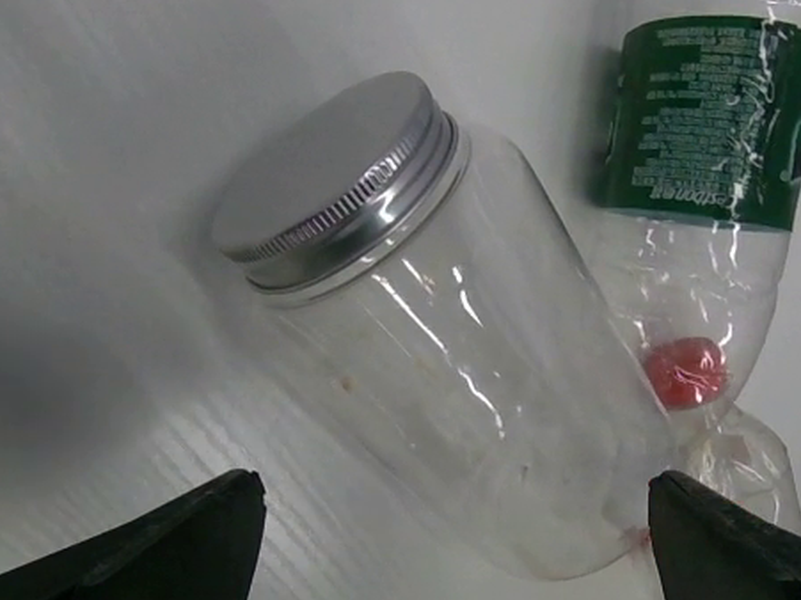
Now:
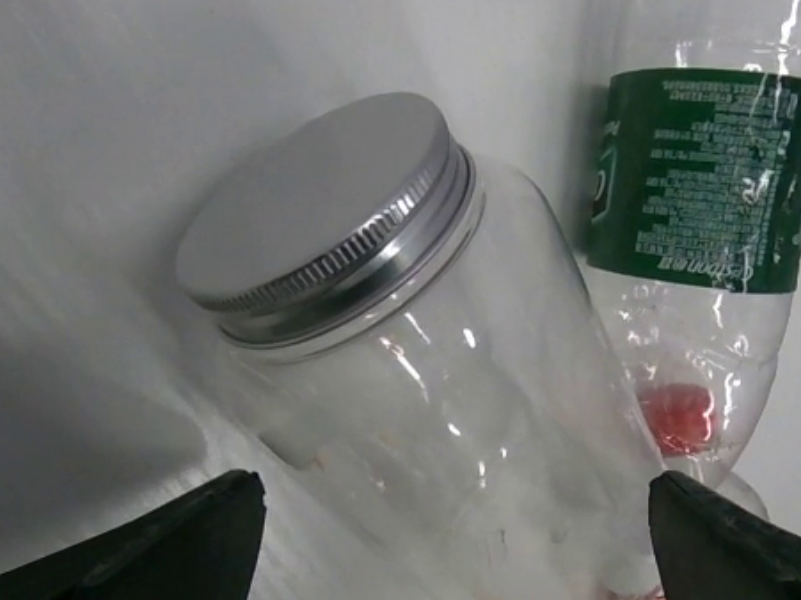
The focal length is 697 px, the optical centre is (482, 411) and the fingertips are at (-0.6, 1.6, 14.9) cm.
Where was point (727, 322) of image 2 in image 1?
[719, 249]
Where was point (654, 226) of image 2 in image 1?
[647, 160]
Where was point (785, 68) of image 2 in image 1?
[773, 13]
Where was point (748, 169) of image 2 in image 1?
[731, 104]
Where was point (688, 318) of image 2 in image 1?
[682, 248]
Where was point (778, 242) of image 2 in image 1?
[763, 176]
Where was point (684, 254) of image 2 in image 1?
[673, 184]
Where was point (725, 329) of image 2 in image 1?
[718, 257]
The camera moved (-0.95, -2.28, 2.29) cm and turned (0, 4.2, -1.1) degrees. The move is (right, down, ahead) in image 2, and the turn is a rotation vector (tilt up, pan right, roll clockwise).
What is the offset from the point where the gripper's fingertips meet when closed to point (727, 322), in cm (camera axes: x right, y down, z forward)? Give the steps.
Match in image 1: (719, 249)
Lens distortion: small
Corrected for the turn = (719, 249) rotated by (0, -4.2, 1.1) degrees = (666, 257)
Shift in y = 257 − 322 = -65 px
Pixels from centre = 257 − 411 = -154 px
Depth = (focal length × move down − pixels from centre × move ahead) ÷ shift = (697 × (-2.28) − (-154) × 2.29) ÷ (-65) = (-1589.16 − (-352.66)) ÷ (-65) = -1236.5 ÷ (-65) = 19.0 cm
Right of the camera = (x − centre x) × depth ÷ focal length = (727 − 482) × 19.0 ÷ 697 = 6.7 cm
Down from the camera = (y − centre y) × depth ÷ focal length = (322 − 411) × 19.0 ÷ 697 = -2.4 cm
Offset = (right, down, depth) − fingertips = (6.7, -2.4, 19.0) − (-0.6, 1.6, 14.9) = (7.3, -4.0, 4.1) cm
Between the fingers? no
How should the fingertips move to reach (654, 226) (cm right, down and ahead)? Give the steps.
Match in image 1: (647, 160)
Lens distortion: small
Corrected for the turn = (647, 160) rotated by (0, -4.2, 1.1) degrees = (599, 166)
Shift in y = 166 − 226 = -60 px
Pixels from centre = 166 − 411 = -245 px
Depth = (focal length × move down − pixels from centre × move ahead) ÷ shift = (697 × (-2.28) − (-245) × 2.29) ÷ (-60) = (-1589.16 − (-561.05)) ÷ (-60) = -1028.11 ÷ (-60) = 17.1 cm
Right of the camera = (x − centre x) × depth ÷ focal length = (654 − 482) × 17.1 ÷ 697 = 4.2 cm
Down from the camera = (y − centre y) × depth ÷ focal length = (226 − 411) × 17.1 ÷ 697 = -4.5 cm
Offset = (right, down, depth) − fingertips = (4.2, -4.5, 17.1) − (-0.6, 1.6, 14.9) = (4.8, -6.1, 2.2) cm
Between the fingers? no
